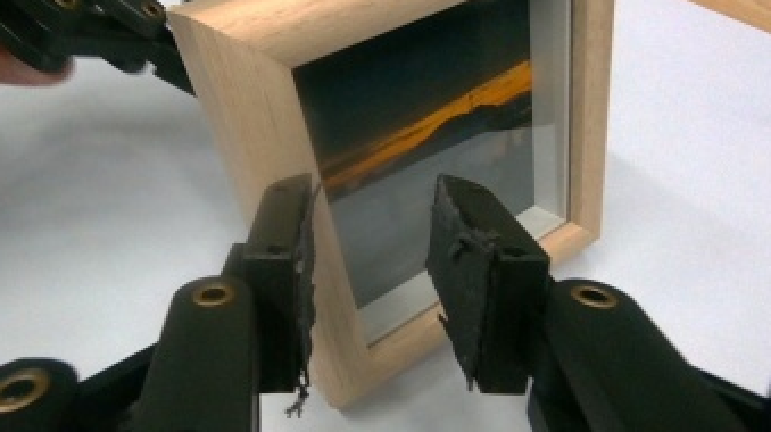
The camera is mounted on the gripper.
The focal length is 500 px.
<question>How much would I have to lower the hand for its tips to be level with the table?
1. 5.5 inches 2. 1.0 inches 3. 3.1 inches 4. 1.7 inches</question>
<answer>3. 3.1 inches</answer>
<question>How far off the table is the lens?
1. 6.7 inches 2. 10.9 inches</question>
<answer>1. 6.7 inches</answer>
